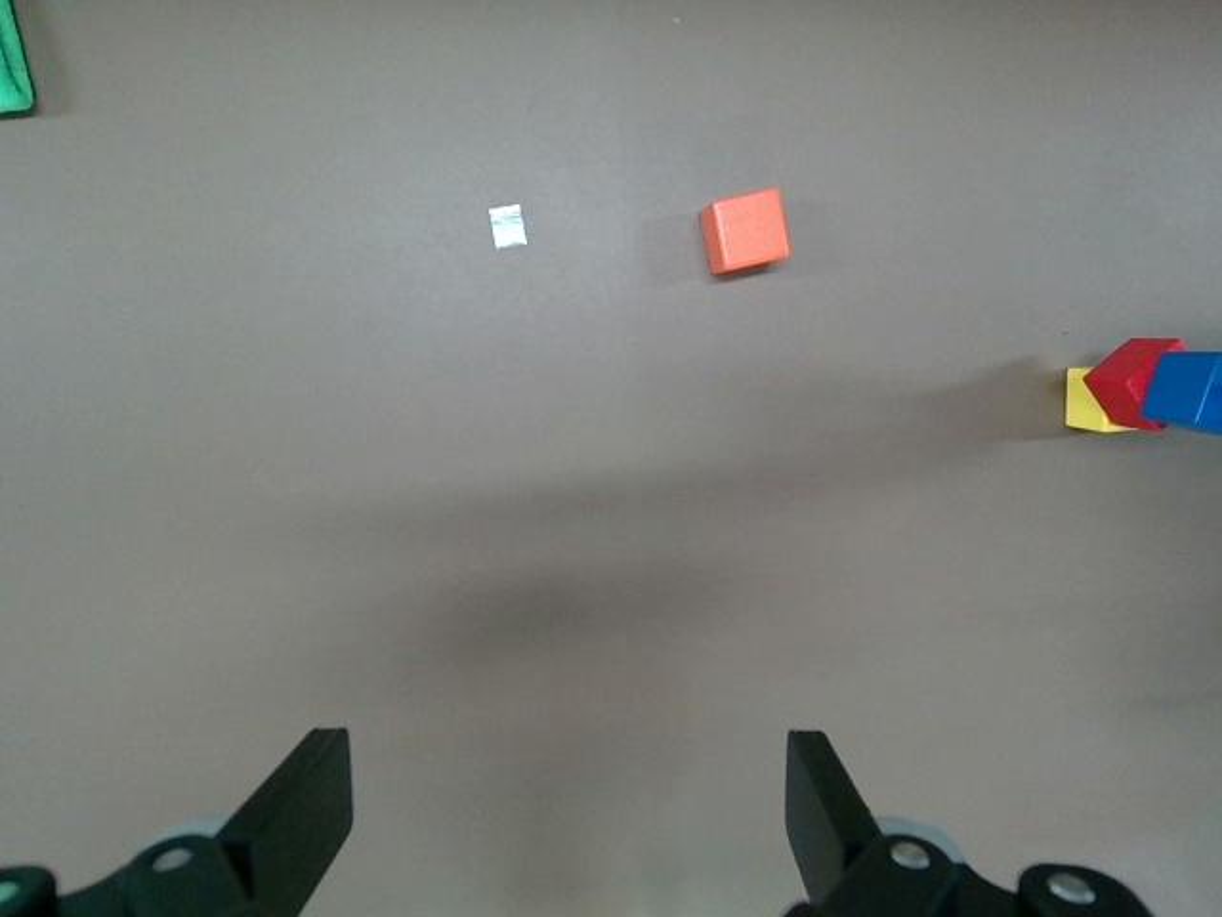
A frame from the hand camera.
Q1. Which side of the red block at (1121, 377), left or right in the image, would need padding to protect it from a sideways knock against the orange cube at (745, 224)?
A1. Left.

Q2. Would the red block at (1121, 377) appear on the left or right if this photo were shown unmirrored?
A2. Right.

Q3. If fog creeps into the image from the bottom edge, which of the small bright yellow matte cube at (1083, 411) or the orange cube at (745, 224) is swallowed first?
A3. The small bright yellow matte cube.

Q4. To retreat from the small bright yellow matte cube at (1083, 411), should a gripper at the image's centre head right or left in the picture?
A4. Left.

